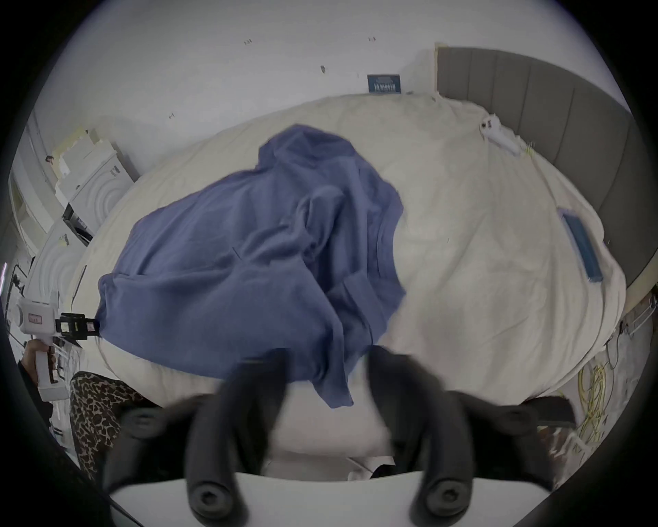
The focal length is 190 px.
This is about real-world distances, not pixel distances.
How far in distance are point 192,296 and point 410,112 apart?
0.68 metres

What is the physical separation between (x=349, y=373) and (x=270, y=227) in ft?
0.69

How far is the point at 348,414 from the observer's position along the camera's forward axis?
130 millimetres

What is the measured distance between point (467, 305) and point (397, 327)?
7.4 cm

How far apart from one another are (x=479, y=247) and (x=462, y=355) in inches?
4.82

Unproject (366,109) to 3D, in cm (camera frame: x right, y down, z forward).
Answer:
(11.8, -49.3, 48.6)

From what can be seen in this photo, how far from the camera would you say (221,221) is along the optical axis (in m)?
0.30

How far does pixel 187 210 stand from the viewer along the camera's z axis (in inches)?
14.12

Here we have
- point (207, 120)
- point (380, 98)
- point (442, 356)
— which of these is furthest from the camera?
point (207, 120)

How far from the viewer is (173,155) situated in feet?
2.69

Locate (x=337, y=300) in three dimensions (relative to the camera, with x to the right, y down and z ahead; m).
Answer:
(0.008, 0.036, 0.194)

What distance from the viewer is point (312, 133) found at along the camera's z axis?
13.18 inches

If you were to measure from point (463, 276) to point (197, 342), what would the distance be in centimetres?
31.2

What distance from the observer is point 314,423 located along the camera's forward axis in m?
0.13

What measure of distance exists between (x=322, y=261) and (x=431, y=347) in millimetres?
148

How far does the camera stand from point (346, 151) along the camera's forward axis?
0.959 ft

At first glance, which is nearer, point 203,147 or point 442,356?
point 442,356

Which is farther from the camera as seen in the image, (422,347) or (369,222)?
(369,222)

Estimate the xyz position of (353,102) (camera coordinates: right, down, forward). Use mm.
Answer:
(93, -616, 575)

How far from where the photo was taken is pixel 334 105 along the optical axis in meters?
0.59

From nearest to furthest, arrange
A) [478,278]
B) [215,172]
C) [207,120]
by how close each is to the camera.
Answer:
1. [478,278]
2. [215,172]
3. [207,120]

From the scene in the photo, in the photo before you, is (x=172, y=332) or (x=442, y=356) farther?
(x=172, y=332)

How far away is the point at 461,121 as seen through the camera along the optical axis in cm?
36.0
